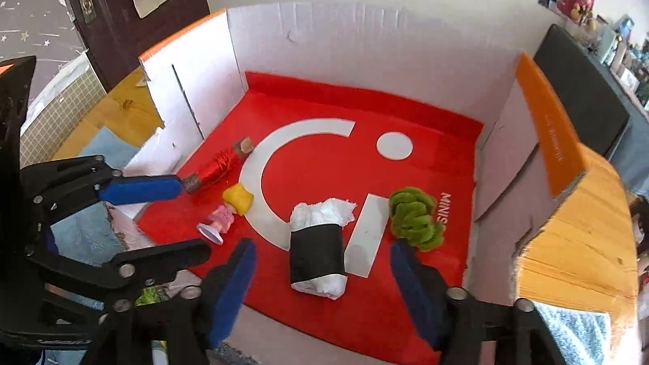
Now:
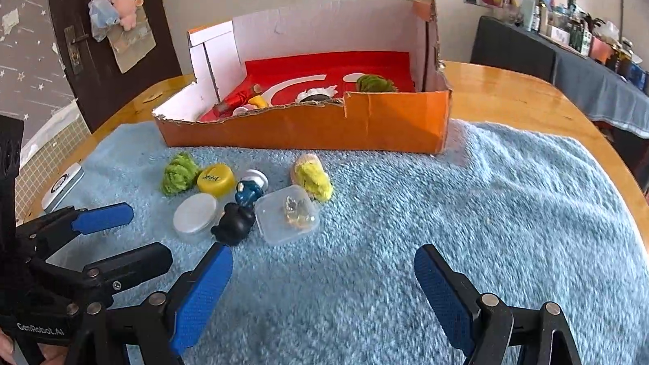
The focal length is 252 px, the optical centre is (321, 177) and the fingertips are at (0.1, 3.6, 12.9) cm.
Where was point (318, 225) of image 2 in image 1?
out of view
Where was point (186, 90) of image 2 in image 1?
[149, 143]
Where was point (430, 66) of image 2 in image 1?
[509, 213]
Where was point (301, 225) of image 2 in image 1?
out of view
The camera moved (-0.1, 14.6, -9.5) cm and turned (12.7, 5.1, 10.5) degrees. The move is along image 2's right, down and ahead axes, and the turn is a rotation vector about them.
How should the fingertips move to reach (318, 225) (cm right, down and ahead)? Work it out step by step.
Match in image 1: out of view, so can't triangulate
Estimated depth ≈ 14.9 cm
Right of the camera = (x − centre x) × depth / focal length = (318 − 321) × 14.9 / 252 = -0.2 cm
Down from the camera = (y − centre y) × depth / focal length = (225 − 177) × 14.9 / 252 = 2.8 cm
Offset = (right, down, depth) − fingertips = (-0.2, 2.8, 14.9) − (0.1, 3.6, 12.9) = (-0.3, -0.8, 2.0) cm
Between the fingers? no
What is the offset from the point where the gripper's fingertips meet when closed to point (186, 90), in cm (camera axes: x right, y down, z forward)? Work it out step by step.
Match in image 1: (149, 143)
Lens distortion: too large to triangulate
Estimated depth ≈ 26.0 cm
Right of the camera ≈ -16.4 cm
Down from the camera ≈ -10.5 cm
Offset = (right, down, depth) − fingertips = (-16.4, -10.5, 26.0) − (0.1, 3.6, 12.9) = (-16.5, -14.1, 13.1) cm
Between the fingers? no
